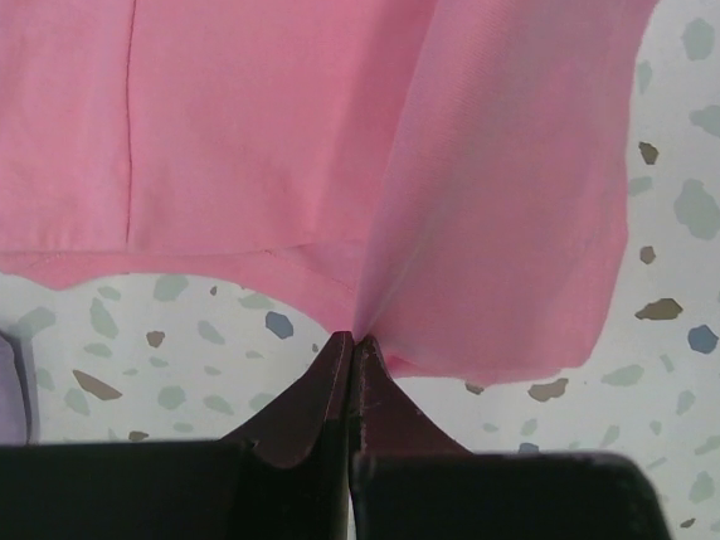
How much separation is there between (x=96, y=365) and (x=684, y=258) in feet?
0.947

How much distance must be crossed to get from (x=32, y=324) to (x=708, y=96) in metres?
0.323

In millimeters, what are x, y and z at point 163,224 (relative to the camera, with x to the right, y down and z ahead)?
(-89, -21, 224)

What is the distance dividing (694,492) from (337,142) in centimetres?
25.6

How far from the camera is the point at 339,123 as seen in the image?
7.74 inches

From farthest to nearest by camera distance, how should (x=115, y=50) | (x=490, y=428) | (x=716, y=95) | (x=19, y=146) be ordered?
(x=490, y=428), (x=19, y=146), (x=115, y=50), (x=716, y=95)

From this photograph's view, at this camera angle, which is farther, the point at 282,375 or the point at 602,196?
the point at 282,375

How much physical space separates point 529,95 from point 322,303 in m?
0.126

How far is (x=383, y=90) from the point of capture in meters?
0.189

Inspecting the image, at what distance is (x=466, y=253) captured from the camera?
0.198 m

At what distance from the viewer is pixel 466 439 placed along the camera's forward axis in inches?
9.98

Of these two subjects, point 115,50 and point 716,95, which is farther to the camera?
point 115,50

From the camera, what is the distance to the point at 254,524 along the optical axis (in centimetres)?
4.2

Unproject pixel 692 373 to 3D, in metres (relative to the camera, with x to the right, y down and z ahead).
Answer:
(0.157, 0.049, 0.222)

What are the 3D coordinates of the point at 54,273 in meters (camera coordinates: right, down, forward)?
(-0.146, 0.002, 0.240)

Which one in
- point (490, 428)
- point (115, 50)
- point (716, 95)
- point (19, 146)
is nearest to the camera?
point (716, 95)

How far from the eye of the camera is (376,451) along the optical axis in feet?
0.111

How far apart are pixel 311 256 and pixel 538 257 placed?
9.9 centimetres

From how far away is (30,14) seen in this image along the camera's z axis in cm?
19.5

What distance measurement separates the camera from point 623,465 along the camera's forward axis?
33 mm

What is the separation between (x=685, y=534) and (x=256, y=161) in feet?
0.979

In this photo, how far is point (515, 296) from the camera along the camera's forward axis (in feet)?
0.697

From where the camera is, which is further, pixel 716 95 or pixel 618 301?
pixel 618 301
